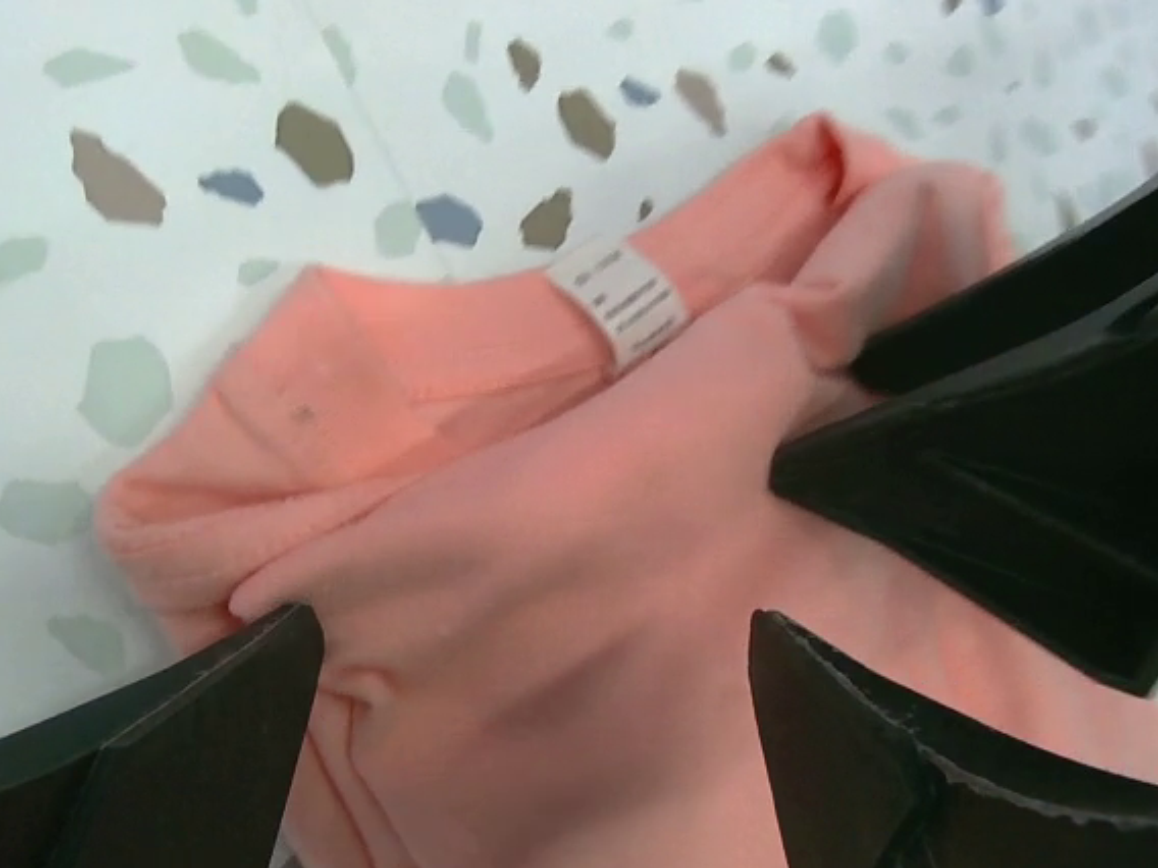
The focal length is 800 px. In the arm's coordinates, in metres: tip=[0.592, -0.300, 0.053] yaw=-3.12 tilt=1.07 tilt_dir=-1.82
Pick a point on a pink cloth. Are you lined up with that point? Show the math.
Pink cloth: at (533, 549)
Where the gripper would land if lowered vertically: (517, 626)
Error right in the image ~ 0.000 m
Error up in the image ~ 0.014 m
Image right, in the arm's axes = (cos(yaw), sin(yaw)) = (cos(-3.12), sin(-3.12)) = (-1.000, -0.022)
Image up, in the arm's axes = (-sin(yaw), cos(yaw)) = (0.022, -1.000)
Move = error right * image right + error up * image up = 0.000 * (-1.000, -0.022) + 0.014 * (0.022, -1.000) = (0.000, -0.014) m
Goal = tip + move = (0.592, -0.300) + (0.000, -0.014) = (0.592, -0.314) m
Length of the move = sqrt(0.000**2 + (-0.014)**2) = 0.014 m
Lined up (within 0.02 m)? 0.014 < 0.02, so yes
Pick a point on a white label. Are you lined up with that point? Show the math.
White label: at (610, 280)
Where the gripper would land if lowered vertically: (517, 626)
Error right in the image ~ 0.029 m
Error up in the image ~ 0.082 m
Image right, in the arm's axes = (cos(yaw), sin(yaw)) = (cos(-3.12), sin(-3.12)) = (-1.000, -0.022)
Image up, in the arm's axes = (-sin(yaw), cos(yaw)) = (0.022, -1.000)
Move = error right * image right + error up * image up = 0.029 * (-1.000, -0.022) + 0.082 * (0.022, -1.000) = (-0.027, -0.083) m
Goal = tip + move = (0.592, -0.300) + (-0.027, -0.083) = (0.565, -0.383) m
Length of the move = sqrt((-0.027)**2 + (-0.083)**2) = 0.087 m
Lined up (within 0.02 m)? 0.087 >= 0.02, so no
